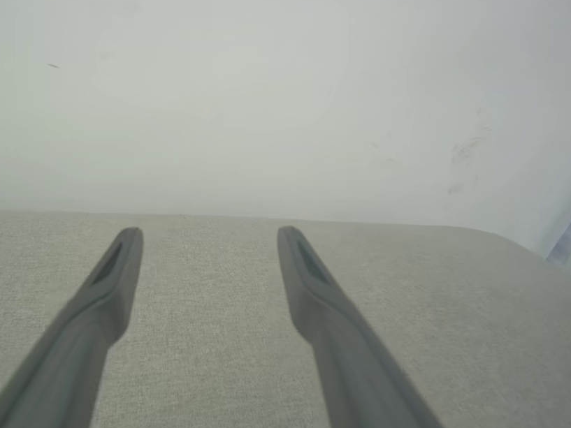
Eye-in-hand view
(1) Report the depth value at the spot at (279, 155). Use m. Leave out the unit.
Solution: 0.659
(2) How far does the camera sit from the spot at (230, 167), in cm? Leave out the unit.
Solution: 63.2
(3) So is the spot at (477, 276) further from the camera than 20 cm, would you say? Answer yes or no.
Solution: Yes
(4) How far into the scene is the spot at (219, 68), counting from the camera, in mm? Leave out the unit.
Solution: 545
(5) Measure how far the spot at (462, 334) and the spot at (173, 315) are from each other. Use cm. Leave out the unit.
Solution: 28.4
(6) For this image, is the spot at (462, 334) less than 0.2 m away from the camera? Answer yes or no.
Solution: No
